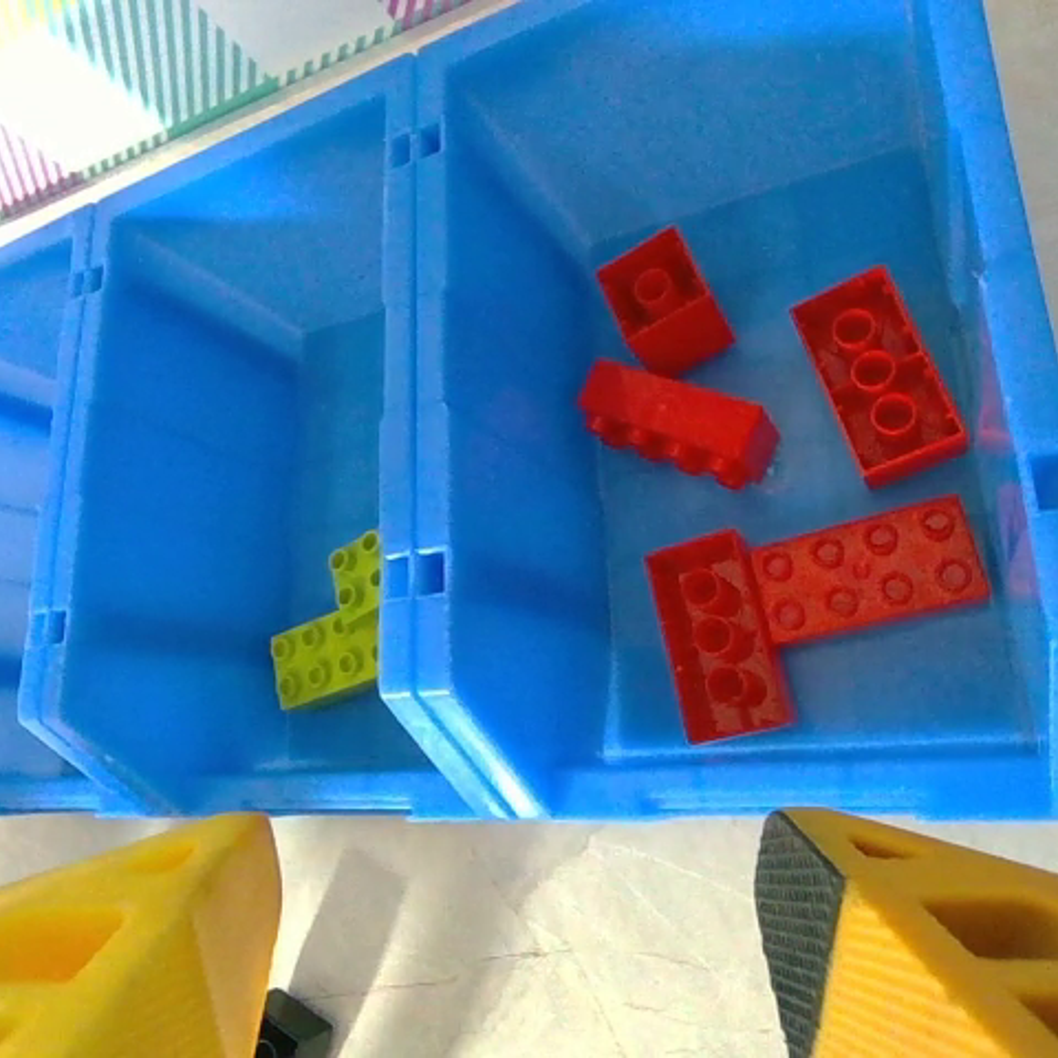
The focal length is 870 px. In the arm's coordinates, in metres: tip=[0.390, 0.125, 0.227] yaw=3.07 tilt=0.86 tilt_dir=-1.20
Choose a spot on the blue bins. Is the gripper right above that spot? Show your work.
Blue bins: pixel (413, 552)
Going straight down, the gripper lands at: (815, 813)
Gap right in the picture ≈ -0.080 m
Gap up in the picture ≈ 0.068 m
Picture right, in the arm's axes = (cos(yaw), sin(yaw)) = (cos(3.07), sin(3.07)) = (-0.997, 0.072)
Picture up, in the arm's axes = (-sin(yaw), cos(yaw)) = (-0.072, -0.997)
Move = gap right · picture right + gap up · picture up = -0.080 · (-0.997, 0.072) + 0.068 · (-0.072, -0.997) = (0.075, -0.074) m
New position = tip + move = (0.390, 0.125) + (0.075, -0.074) = (0.465, 0.051) m
Length of the move = √(0.075² + (-0.074)²) = 0.105 m
Lined up (within 0.02 m)? 0.105 ≥ 0.02, so no
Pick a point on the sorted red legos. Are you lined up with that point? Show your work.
Sorted red legos: pixel (869, 378)
Going straight down, the gripper lands at: (815, 813)
Gap right in the picture ≈ 0.033 m
Gap up in the picture ≈ 0.135 m
Picture right, in the arm's axes = (cos(yaw), sin(yaw)) = (cos(3.07), sin(3.07)) = (-0.997, 0.072)
Picture up, in the arm's axes = (-sin(yaw), cos(yaw)) = (-0.072, -0.997)
Move = gap right · picture right + gap up · picture up = 0.033 · (-0.997, 0.072) + 0.135 · (-0.072, -0.997) = (-0.043, -0.132) m
New position = tip + move = (0.390, 0.125) + (-0.043, -0.132) = (0.347, -0.007) m
Length of the move = √((-0.043)² + (-0.132)²) = 0.139 m
Lined up (within 0.02 m)? 0.139 ≥ 0.02, so no
